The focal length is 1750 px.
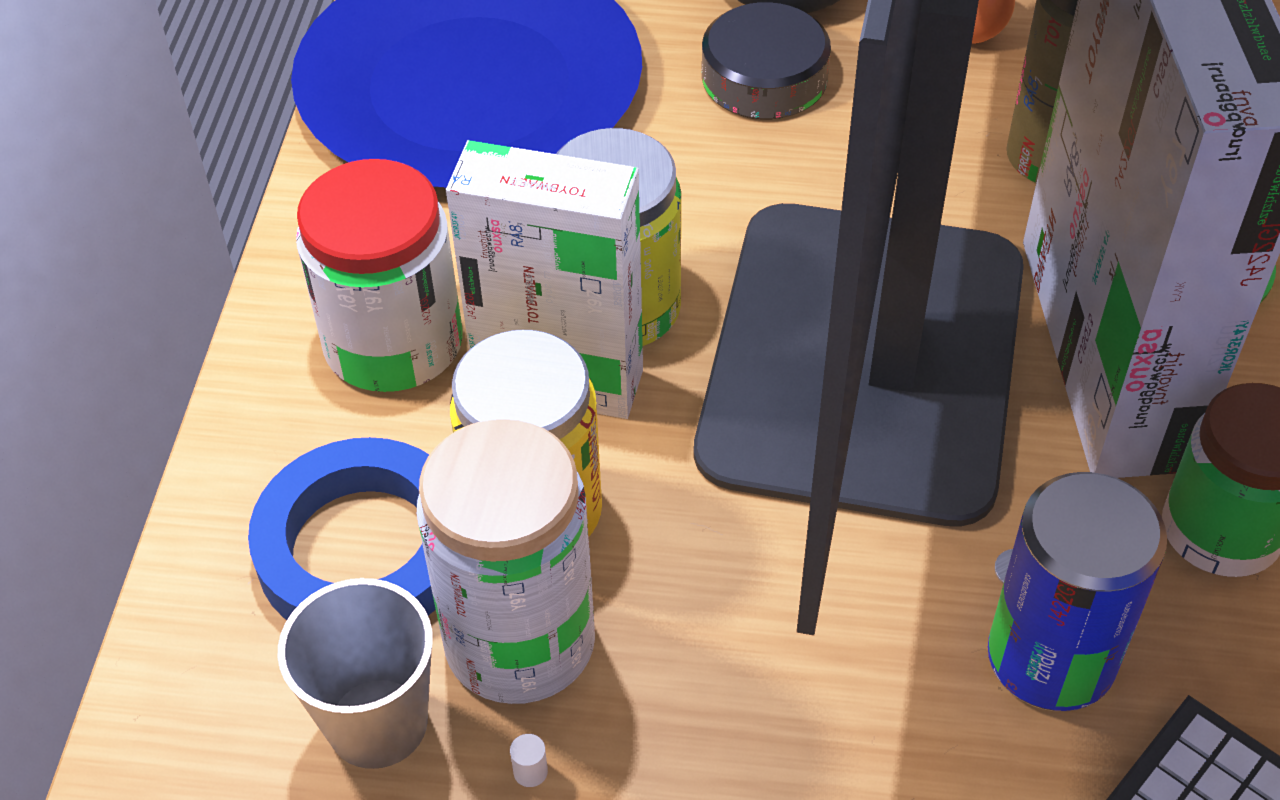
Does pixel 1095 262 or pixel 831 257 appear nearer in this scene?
pixel 1095 262

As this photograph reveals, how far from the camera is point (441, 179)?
3.604 ft

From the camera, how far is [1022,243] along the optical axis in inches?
42.59

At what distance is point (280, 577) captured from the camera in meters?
0.910

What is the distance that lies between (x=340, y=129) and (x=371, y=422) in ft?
0.764

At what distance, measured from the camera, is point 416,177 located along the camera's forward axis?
96.1 centimetres

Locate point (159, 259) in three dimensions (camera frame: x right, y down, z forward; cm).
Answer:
(-43.9, -12.8, 159.6)

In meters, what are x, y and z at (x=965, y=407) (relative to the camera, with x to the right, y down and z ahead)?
(0.184, 0.004, 0.990)

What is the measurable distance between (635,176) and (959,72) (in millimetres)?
174

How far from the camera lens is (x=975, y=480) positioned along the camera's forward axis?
0.959 m

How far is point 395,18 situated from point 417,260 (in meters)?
0.330

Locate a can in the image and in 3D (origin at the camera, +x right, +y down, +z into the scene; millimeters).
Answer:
(765, 60), at (82, -221, 1138)

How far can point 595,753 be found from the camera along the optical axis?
87.1cm

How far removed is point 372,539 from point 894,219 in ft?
1.079

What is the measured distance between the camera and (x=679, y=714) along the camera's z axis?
0.884 meters

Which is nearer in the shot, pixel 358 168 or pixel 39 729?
pixel 358 168

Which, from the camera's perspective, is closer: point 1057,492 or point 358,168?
point 1057,492

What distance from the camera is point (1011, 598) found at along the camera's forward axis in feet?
2.758

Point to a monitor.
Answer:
[906, 391]
